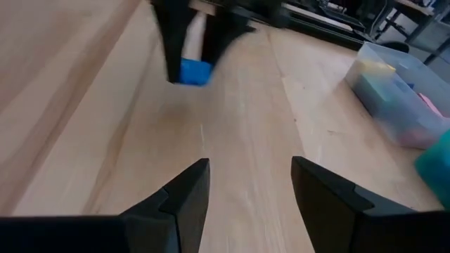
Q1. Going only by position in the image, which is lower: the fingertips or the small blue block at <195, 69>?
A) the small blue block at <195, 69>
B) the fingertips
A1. B

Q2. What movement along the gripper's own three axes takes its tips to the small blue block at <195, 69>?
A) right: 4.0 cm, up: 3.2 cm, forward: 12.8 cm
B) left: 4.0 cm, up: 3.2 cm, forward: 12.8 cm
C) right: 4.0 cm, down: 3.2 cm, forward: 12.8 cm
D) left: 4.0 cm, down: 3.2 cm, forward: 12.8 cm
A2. B

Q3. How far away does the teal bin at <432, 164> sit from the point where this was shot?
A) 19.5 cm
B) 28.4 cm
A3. B

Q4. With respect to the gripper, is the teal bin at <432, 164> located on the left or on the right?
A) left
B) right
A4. B

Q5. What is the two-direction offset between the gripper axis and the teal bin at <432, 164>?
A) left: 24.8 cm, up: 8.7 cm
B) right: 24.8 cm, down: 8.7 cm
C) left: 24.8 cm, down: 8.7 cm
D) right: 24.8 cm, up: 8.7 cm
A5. B

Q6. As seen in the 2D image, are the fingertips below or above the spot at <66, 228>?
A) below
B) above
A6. B

